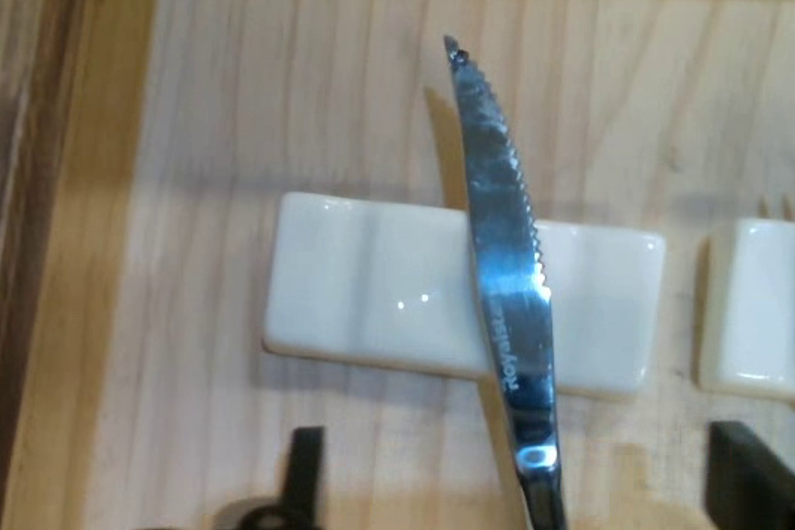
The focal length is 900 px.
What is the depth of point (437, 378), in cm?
25.7
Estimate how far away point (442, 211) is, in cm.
24.6
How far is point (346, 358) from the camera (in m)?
0.25
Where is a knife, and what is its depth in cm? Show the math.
Location: (506, 268)
Endpoints: (483, 322), (551, 308)
Size in the image = sqrt((551 - 483)^2 + (322 - 308)^2) = 69 px
Physical size: about 1.8 cm
Distance from the camera = focal length * physical size / size in the image = 900 * 1.8 / 69 = 23.5 cm
